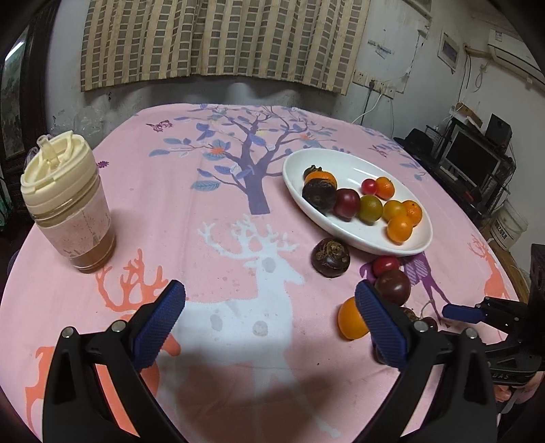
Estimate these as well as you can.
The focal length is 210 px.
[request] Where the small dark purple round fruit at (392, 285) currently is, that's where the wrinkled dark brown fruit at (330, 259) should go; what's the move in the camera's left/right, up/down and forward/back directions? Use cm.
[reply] right 6.0, down 2.5, back 2.8
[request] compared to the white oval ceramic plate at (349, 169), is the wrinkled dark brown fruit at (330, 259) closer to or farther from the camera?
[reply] closer
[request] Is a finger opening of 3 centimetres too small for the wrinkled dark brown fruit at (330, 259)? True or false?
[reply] true
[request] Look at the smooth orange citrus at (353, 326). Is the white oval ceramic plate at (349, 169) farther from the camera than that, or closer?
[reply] farther
